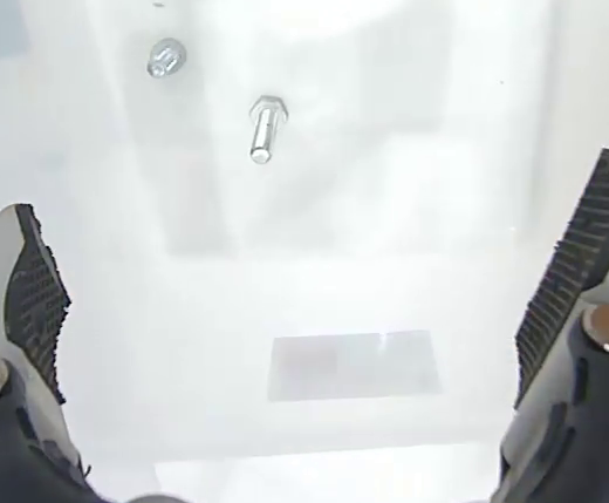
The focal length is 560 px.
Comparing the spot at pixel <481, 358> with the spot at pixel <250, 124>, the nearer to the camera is the spot at pixel <250, 124>.
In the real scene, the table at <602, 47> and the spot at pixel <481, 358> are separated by 17.0 cm, point to point.
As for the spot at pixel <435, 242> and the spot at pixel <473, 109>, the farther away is the spot at pixel <435, 242>.
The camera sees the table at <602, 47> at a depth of 20.7 cm.
